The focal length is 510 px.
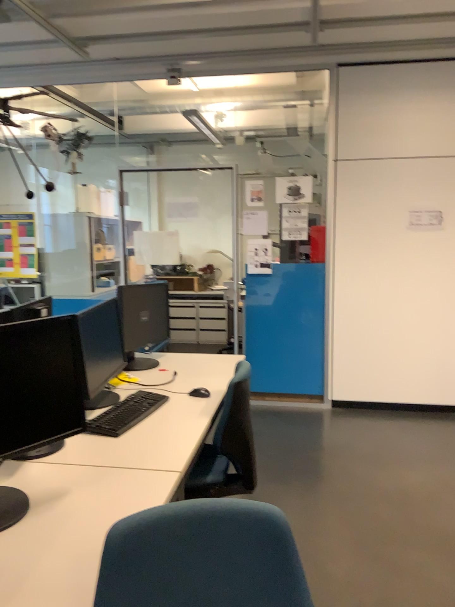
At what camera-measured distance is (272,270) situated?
4.36m

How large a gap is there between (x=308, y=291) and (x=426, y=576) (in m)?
2.49

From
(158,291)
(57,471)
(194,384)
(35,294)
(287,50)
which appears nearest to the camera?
(57,471)

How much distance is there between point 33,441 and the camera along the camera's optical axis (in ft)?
4.67

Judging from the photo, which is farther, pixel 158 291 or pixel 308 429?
pixel 308 429

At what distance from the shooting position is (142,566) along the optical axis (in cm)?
95

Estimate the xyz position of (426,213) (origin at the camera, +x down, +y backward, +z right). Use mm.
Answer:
(-711, -4074, 1597)

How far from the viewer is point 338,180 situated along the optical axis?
13.6 feet

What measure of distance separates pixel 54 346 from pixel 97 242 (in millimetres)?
3445

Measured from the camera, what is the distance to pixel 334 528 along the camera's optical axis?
8.36ft

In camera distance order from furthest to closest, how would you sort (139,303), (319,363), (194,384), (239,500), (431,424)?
1. (319,363)
2. (431,424)
3. (139,303)
4. (194,384)
5. (239,500)

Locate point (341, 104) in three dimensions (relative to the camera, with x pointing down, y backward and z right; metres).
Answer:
(-1.58, -4.06, 0.91)

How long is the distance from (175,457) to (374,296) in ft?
9.57

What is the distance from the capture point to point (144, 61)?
151 inches

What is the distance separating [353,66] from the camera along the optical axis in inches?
157

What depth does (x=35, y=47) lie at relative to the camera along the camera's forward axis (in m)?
3.74

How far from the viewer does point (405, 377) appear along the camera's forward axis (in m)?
4.28

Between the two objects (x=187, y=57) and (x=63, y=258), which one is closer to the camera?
(x=187, y=57)

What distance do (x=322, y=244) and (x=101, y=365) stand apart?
103 inches

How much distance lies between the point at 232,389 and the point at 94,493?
2.59 feet

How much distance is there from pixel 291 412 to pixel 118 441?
8.55ft

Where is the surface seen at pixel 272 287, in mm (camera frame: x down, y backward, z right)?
(-128, -4387, 383)

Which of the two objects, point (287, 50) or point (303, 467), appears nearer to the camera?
point (303, 467)
